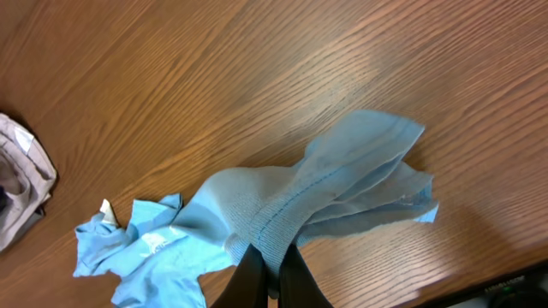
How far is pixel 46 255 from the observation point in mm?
571

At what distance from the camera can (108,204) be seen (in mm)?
506

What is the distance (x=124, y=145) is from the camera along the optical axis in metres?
0.48

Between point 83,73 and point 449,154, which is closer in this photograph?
point 449,154

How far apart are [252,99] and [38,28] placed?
17.12 inches

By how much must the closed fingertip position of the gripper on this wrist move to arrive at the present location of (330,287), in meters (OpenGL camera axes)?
(0.088, -0.163, -0.313)

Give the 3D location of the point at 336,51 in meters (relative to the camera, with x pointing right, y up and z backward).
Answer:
(0.086, 0.133, -0.365)

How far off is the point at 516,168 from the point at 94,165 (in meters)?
0.64

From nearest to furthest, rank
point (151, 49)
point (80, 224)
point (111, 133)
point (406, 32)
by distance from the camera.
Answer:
point (406, 32), point (151, 49), point (111, 133), point (80, 224)

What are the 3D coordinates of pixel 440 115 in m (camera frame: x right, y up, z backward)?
(0.209, 0.046, -0.341)

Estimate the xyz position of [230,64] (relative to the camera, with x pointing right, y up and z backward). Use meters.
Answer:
(-0.060, 0.130, -0.409)

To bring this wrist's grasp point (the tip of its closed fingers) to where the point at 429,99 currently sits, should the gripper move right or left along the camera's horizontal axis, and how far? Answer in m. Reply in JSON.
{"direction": "right", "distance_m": 0.196}

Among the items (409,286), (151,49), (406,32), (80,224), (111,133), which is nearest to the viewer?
(406,32)

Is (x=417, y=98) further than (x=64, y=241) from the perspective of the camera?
No

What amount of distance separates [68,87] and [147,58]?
7.15 inches

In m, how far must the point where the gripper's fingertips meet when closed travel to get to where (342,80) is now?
0.32

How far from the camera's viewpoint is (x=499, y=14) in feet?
1.02

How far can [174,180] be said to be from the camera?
461mm

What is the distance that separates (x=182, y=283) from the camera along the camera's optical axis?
472 millimetres

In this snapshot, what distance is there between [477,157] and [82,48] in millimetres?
629

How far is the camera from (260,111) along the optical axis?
40.5cm

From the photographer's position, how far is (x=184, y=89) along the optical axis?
436 mm

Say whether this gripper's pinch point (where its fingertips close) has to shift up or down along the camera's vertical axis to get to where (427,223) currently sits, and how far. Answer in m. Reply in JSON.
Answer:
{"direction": "down", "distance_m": 0.058}

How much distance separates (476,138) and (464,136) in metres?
0.01

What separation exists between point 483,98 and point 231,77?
0.33 m

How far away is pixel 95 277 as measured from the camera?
539 millimetres

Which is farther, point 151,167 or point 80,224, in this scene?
point 80,224
